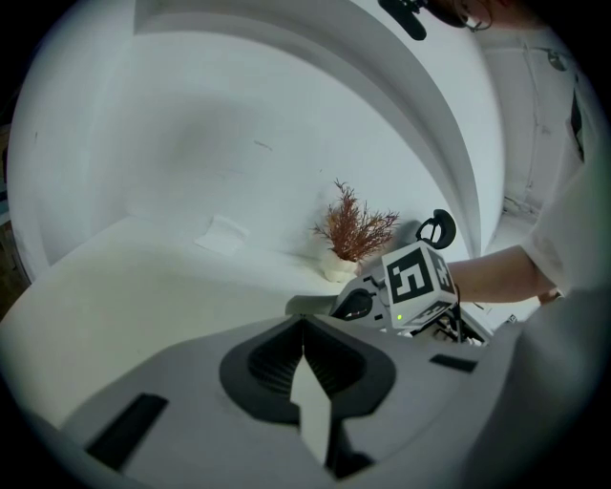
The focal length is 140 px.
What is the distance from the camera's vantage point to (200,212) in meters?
0.328

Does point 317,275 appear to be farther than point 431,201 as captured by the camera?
No

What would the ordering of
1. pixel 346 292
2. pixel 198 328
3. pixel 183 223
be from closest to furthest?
pixel 198 328, pixel 346 292, pixel 183 223

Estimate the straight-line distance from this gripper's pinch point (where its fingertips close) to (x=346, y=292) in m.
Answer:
0.151

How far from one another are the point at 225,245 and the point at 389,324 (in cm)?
38.9

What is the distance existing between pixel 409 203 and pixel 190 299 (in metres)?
0.801

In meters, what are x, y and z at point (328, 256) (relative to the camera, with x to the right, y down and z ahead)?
(0.068, 0.035, 0.415)

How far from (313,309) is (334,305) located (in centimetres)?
4.1

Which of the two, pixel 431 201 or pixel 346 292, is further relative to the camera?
pixel 431 201

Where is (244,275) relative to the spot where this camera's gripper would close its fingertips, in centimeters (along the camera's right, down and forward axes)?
(-13.9, 1.4, 18.4)

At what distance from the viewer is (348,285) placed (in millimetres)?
248

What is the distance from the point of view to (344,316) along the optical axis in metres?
0.238

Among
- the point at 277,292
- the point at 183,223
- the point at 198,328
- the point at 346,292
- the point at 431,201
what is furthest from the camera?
the point at 431,201

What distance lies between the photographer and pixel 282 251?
461mm

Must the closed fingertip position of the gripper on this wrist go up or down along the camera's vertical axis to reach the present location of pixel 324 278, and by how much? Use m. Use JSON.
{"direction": "down", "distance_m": 0.049}

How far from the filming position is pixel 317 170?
384 mm

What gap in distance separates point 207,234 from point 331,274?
36.9cm

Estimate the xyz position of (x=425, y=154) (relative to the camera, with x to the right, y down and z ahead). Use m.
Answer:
(0.537, -0.406, 0.473)

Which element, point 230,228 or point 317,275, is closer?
point 230,228

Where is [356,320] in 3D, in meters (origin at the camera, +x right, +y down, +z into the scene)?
(0.080, 0.120, 0.204)

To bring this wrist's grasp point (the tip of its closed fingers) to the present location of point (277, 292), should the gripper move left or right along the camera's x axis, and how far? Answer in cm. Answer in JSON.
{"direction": "left", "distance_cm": 6.7}

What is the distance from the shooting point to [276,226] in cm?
41.9

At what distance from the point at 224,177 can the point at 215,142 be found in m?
0.089

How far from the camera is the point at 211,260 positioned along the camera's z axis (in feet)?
0.934

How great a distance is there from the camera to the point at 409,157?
17.91 inches

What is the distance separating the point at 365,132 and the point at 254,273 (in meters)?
0.521

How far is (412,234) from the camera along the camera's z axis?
26.42 inches
